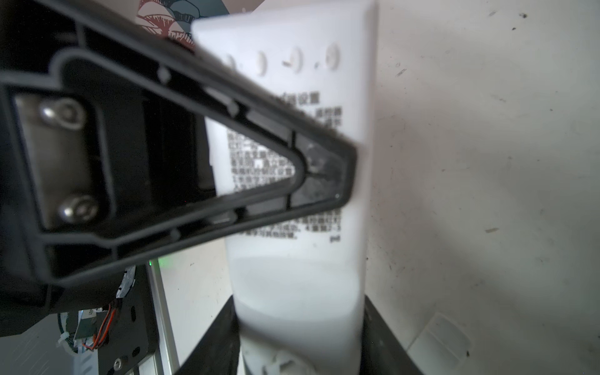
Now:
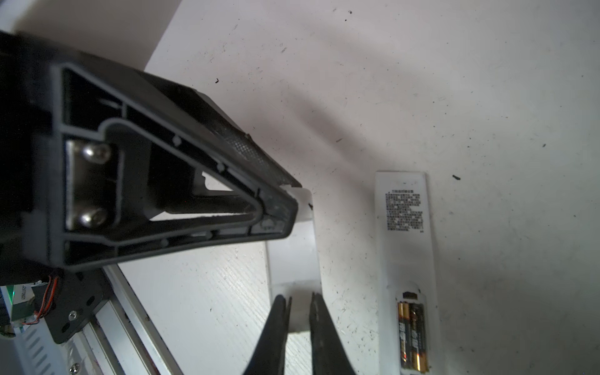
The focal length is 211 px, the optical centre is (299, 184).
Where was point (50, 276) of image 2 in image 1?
[110, 305]
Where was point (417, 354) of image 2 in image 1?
out of view
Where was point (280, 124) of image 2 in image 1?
[388, 181]
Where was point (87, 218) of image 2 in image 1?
moved
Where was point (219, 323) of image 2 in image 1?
out of view
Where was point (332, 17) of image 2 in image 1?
[488, 26]
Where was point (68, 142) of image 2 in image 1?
moved
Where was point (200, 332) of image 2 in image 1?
out of view
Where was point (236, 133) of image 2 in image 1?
moved
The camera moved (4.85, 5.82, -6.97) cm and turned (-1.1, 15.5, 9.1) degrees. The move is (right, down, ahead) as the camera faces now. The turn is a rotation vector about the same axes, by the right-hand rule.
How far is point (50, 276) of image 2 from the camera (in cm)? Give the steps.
In image 1: (110, 305)
Lens distortion: small, but non-square pixels can throw off triangulation
Depth by eye: about 24.8 cm
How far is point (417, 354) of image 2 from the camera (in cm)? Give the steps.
In image 1: out of view, so can't triangulate
Depth by eye: about 17.0 cm
